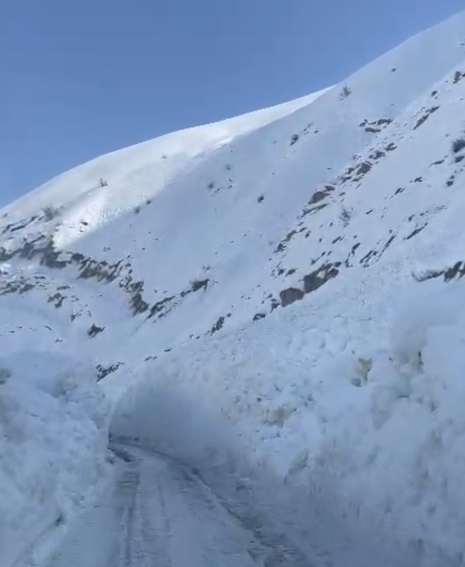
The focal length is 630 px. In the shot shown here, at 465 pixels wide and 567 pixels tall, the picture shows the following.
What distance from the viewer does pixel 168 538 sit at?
6582mm

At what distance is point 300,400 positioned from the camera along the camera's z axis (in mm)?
9737

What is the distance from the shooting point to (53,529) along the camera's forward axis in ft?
21.9

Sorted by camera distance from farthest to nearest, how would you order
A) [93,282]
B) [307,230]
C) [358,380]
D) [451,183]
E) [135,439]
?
1. [93,282]
2. [307,230]
3. [451,183]
4. [135,439]
5. [358,380]

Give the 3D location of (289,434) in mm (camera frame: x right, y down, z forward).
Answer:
(822, 2156, 9095)

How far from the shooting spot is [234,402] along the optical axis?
12.5 meters

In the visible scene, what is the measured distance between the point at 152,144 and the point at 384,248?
56.3 metres

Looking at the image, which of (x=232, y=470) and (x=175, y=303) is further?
(x=175, y=303)

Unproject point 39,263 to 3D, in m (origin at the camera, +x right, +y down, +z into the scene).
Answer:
(-18.68, -1.93, 61.57)

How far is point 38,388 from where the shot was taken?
9.65 meters

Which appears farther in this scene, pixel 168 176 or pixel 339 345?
pixel 168 176

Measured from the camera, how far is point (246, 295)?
3157 centimetres

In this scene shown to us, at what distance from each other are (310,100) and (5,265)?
35676mm

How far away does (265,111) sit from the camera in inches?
2817

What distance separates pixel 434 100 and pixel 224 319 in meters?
15.3

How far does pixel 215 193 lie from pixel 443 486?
47.5 meters

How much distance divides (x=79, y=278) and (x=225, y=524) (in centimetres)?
5060

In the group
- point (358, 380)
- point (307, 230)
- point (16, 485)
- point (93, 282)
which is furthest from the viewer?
point (93, 282)

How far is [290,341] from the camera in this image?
13463mm

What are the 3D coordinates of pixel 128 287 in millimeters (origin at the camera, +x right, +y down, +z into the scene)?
(-7981, 294, 48538)

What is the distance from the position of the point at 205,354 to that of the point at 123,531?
36.4 feet

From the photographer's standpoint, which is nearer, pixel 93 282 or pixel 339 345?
pixel 339 345

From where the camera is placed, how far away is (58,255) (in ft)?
197
